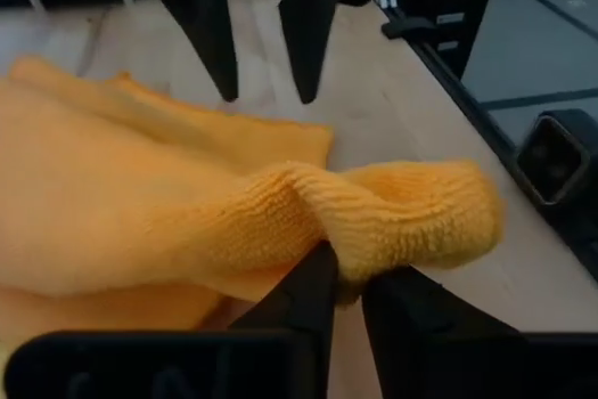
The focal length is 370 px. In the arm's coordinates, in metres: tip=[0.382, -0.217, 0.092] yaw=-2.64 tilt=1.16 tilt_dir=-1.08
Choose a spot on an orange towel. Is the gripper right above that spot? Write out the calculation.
Orange towel: at (345, 263)
Spot straight below the gripper: (353, 261)
Offset right in the picture ≈ -0.004 m
Offset up in the picture ≈ -0.012 m
Picture right, in the arm's axes = (cos(yaw), sin(yaw)) = (cos(-2.64), sin(-2.64)) = (-0.877, -0.481)
Picture up, in the arm's axes = (-sin(yaw), cos(yaw)) = (0.481, -0.877)
Move = offset right × picture right + offset up × picture up = -0.004 × (-0.877, -0.481) + (-0.012) × (0.481, -0.877) = (-0.002, 0.012) m
Target = tip + move = (0.382, -0.217) + (-0.002, 0.012) = (0.380, -0.205) m
Length of the move = √((-0.002)² + 0.012²) = 0.012 m
Lined up (within 0.02 m)? 0.012 < 0.02, so yes
